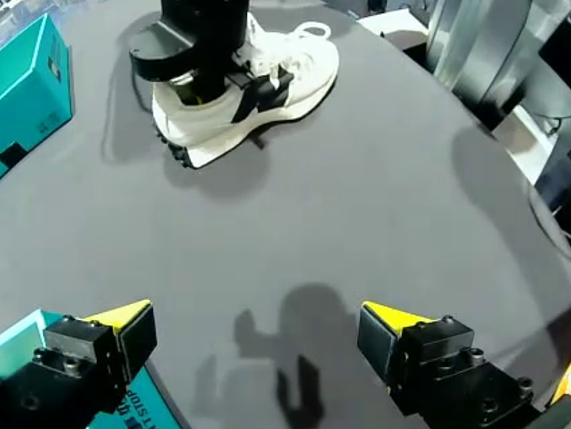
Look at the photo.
Judging by eye, the spot at pixel (461, 217) is 32.9 cm from the camera.
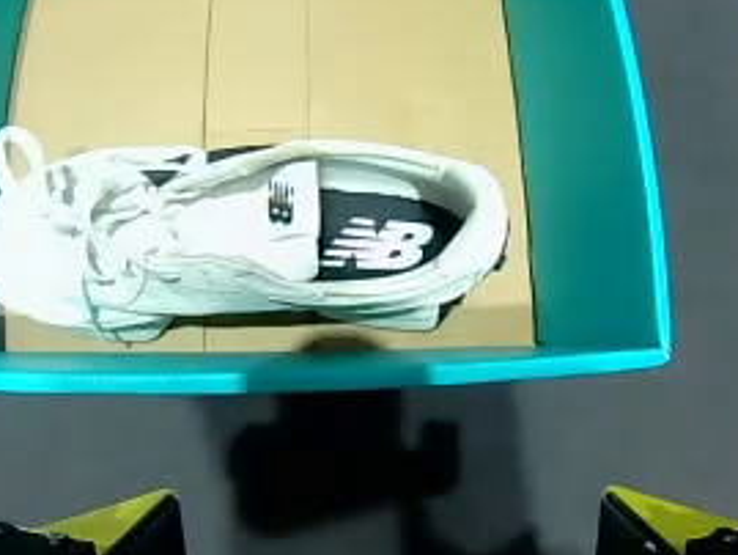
Judging by eye, the spot at pixel (61, 342) is 32.6 cm from the camera.
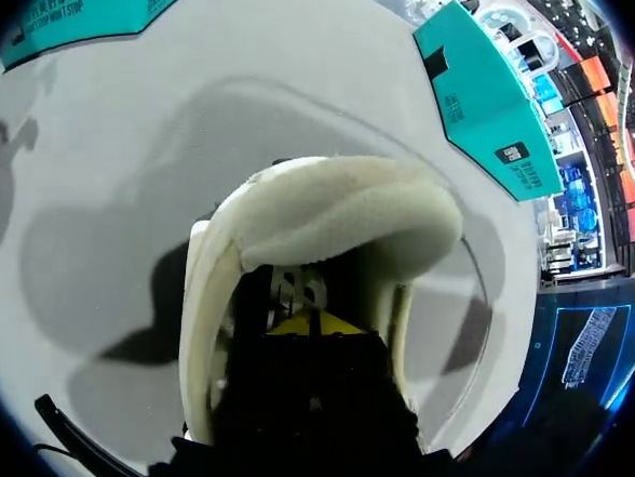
Judging by eye, the spot at pixel (144, 130) is 11.4 cm from the camera.
